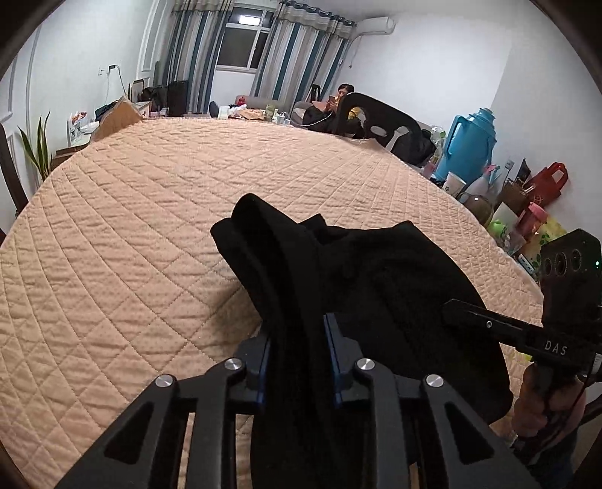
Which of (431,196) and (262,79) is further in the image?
(262,79)

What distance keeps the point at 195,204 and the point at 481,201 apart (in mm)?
729

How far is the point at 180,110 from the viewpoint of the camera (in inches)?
113.42

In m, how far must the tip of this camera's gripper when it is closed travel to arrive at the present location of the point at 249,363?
0.054

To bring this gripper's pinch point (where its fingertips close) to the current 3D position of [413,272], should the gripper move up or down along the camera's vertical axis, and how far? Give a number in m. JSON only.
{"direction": "up", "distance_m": 0.023}

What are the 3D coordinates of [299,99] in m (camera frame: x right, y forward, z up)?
(0.036, 3.567, 2.960)

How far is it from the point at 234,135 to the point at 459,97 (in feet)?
8.592

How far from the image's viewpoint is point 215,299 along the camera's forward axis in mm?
166

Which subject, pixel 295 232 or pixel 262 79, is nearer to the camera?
pixel 295 232

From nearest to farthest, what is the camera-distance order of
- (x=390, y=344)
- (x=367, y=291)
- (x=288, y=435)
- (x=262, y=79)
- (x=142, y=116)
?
(x=288, y=435) → (x=390, y=344) → (x=367, y=291) → (x=142, y=116) → (x=262, y=79)

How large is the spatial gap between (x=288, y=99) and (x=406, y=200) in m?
4.197

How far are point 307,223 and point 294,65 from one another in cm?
445.6

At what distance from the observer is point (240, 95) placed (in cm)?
327.3

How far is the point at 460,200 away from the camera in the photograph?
0.585 metres

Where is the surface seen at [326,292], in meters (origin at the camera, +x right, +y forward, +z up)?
(0.022, 0.171, -0.025)

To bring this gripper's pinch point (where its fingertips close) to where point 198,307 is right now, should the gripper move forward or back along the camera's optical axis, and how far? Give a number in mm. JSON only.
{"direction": "forward", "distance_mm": 26}

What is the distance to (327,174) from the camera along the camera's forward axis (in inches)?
15.44

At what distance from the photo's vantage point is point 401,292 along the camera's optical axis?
0.176m

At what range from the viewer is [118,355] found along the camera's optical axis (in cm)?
11.0

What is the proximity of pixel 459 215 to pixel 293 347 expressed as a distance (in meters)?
0.560

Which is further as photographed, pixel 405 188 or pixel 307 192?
pixel 405 188

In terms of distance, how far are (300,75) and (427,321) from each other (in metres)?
4.585

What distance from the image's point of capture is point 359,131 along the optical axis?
226.7cm

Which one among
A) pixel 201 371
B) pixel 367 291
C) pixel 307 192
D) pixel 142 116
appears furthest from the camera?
pixel 142 116

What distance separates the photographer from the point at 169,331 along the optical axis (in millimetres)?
136

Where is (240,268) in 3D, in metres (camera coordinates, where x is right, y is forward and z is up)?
(-0.033, 0.132, -0.006)

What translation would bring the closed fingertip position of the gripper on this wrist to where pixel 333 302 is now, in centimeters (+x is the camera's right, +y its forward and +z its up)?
(2.7, 3.5, 0.3)
